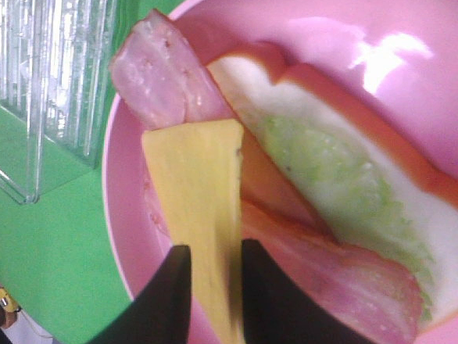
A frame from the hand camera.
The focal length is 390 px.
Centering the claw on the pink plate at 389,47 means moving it 6.1 cm to the right and 6.3 cm up.
